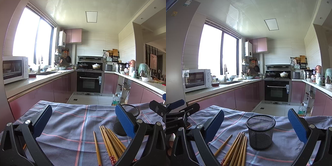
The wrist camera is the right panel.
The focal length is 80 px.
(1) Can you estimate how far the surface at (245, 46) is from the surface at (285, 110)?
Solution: 232.7 centimetres
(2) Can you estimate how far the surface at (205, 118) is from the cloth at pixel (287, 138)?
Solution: 42.8 centimetres
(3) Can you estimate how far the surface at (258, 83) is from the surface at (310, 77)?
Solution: 143.0 centimetres
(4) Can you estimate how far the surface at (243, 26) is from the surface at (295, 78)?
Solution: 212.2 centimetres
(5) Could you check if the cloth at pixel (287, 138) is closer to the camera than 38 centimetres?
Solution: yes
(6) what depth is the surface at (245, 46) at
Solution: 247.5 centimetres
